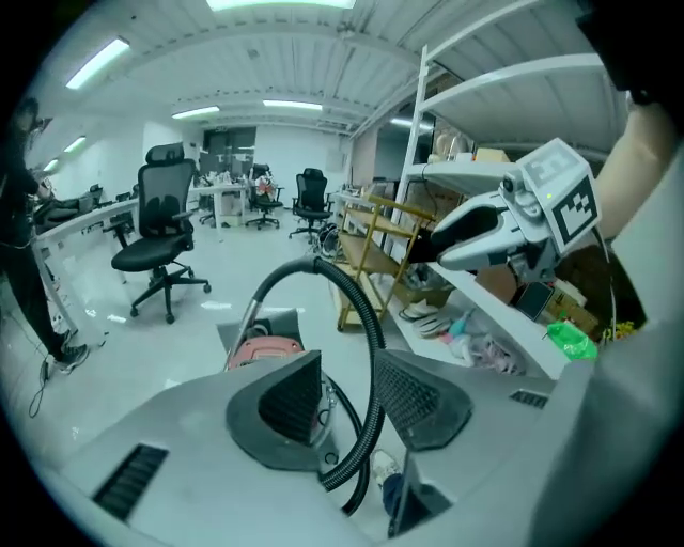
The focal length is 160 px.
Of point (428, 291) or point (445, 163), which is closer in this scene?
point (445, 163)

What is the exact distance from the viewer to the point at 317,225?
280.2 centimetres

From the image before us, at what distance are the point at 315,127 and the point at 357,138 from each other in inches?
48.58

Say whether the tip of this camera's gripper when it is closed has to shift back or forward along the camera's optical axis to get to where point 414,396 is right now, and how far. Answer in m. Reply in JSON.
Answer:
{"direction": "back", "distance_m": 0.047}

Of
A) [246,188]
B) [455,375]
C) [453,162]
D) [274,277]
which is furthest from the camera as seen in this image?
[246,188]

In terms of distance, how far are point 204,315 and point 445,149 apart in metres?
1.789

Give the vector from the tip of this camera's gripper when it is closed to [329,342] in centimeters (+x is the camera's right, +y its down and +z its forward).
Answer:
(-10.4, 36.8, 81.5)

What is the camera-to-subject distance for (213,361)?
2.117 feet

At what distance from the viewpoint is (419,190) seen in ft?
5.568

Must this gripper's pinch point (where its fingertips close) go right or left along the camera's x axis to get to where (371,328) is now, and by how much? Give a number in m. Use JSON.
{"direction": "right", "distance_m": 0.045}

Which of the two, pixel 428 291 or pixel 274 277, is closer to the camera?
pixel 274 277

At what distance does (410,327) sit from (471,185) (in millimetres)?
846

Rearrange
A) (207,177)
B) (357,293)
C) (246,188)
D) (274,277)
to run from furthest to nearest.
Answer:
1. (246,188)
2. (207,177)
3. (274,277)
4. (357,293)

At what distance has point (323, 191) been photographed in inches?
106.81

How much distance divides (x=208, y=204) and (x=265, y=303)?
332.0 cm

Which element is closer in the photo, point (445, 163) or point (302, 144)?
point (445, 163)

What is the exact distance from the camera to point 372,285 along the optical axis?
1282 millimetres

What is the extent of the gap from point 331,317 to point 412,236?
747 millimetres

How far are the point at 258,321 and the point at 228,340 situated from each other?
4.75 inches

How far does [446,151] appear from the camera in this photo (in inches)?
25.67

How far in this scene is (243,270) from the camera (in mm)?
1475

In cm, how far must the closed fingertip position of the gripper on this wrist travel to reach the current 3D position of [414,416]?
5.9

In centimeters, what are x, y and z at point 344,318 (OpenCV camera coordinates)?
(-0.6, 28.6, 97.2)

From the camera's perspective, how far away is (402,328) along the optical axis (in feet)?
2.918

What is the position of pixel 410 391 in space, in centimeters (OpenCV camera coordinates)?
(3.2, 5.8, 6.5)

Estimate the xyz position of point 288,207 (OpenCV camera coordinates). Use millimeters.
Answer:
(-1747, -1972, 4561)

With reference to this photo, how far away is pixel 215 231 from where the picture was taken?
2394mm
